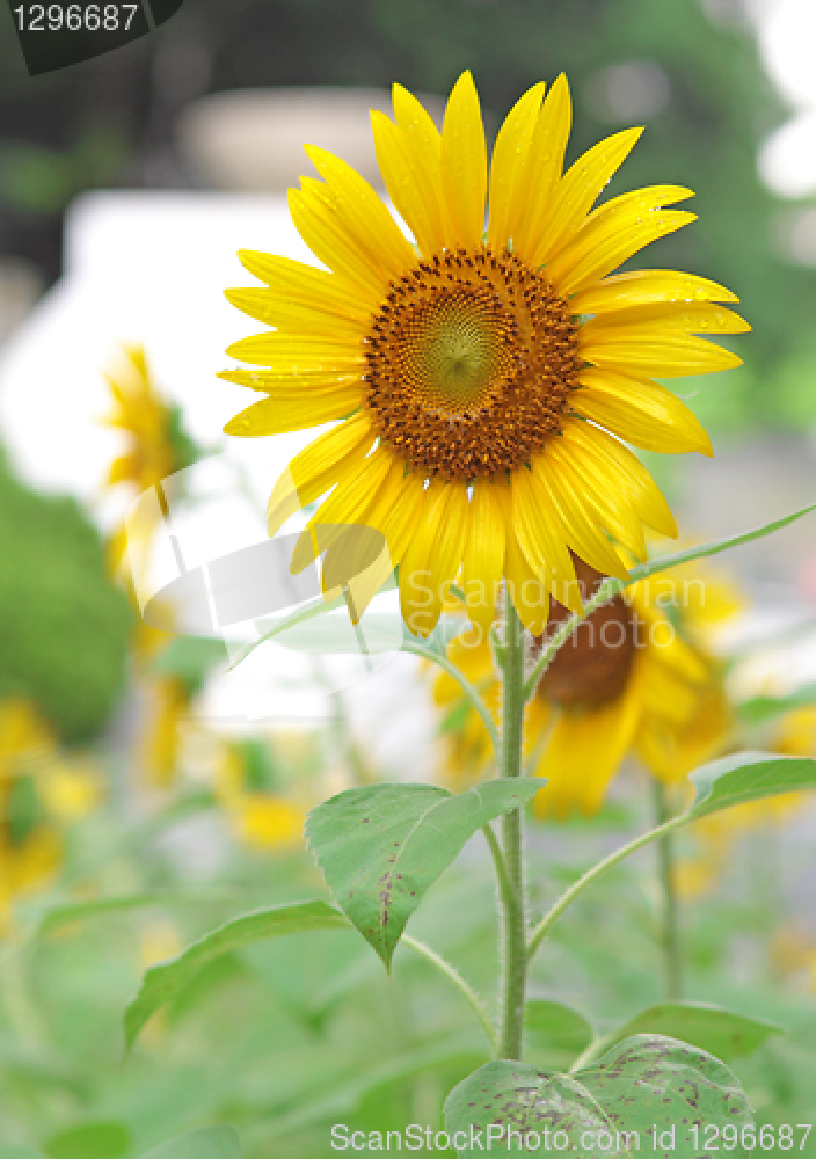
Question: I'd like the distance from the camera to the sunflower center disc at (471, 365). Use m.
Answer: around 0.592 meters

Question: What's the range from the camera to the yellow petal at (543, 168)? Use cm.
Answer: around 53.3 centimeters

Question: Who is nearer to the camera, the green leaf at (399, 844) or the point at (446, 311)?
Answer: the green leaf at (399, 844)

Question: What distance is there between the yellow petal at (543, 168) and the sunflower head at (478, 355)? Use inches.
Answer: around 3.3 inches

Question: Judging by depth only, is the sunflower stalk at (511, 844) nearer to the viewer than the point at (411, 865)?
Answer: no

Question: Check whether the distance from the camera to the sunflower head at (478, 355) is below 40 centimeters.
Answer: no

